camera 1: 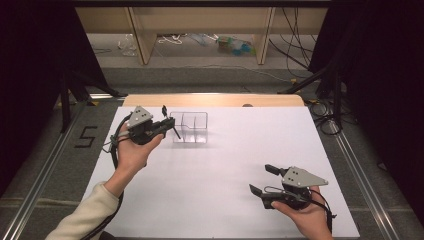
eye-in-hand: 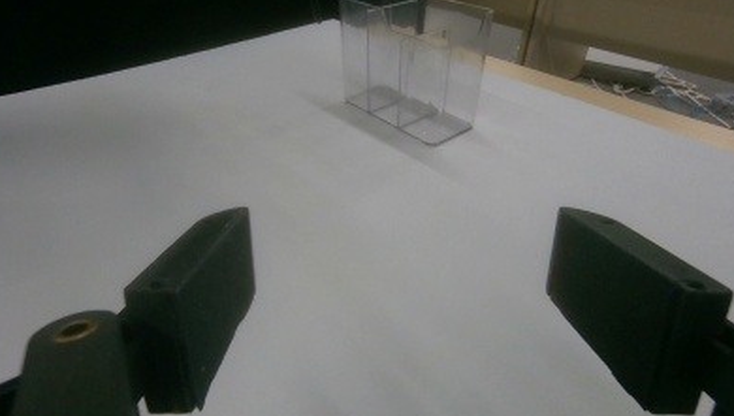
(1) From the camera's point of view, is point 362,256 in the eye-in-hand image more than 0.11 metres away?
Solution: yes
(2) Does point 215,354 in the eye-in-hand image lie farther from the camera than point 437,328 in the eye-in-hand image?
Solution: no
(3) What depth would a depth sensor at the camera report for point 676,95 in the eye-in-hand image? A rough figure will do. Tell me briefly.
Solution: 1.89 metres, roughly.
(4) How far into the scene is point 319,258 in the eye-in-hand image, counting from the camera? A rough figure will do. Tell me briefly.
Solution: 0.25 metres.
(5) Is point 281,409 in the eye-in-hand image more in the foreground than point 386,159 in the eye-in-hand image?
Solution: yes
